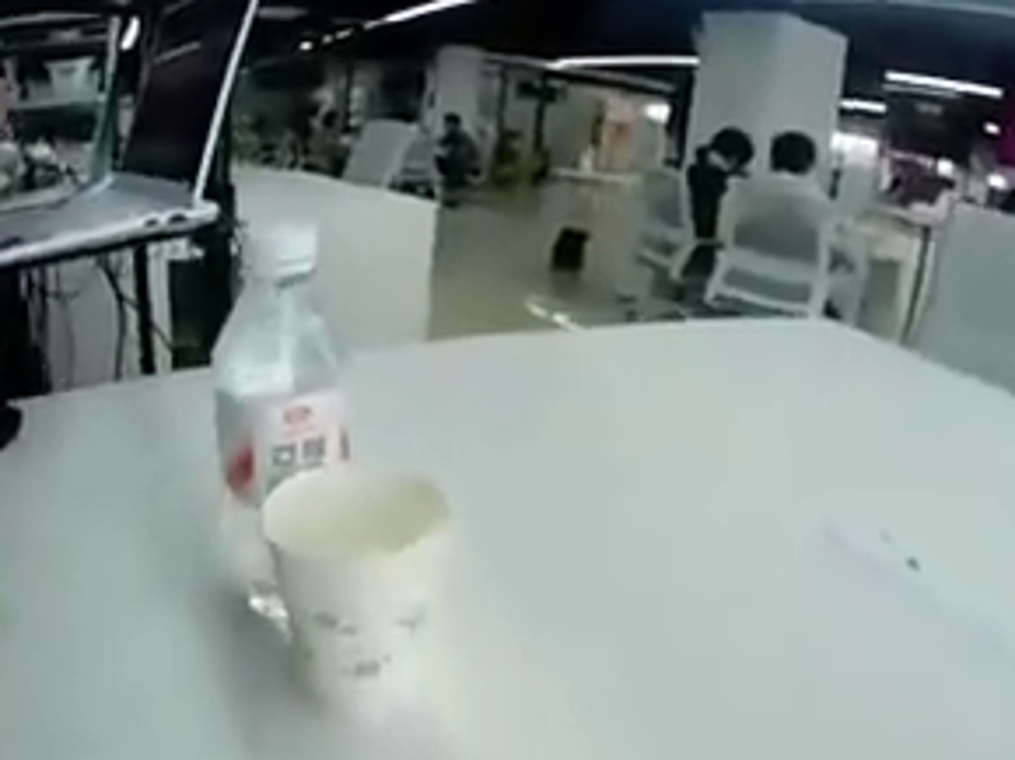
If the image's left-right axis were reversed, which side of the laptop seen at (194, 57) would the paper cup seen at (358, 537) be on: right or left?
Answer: Left
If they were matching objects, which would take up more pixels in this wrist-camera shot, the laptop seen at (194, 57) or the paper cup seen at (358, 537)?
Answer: The paper cup
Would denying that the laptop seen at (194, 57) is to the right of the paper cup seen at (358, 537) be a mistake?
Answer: No
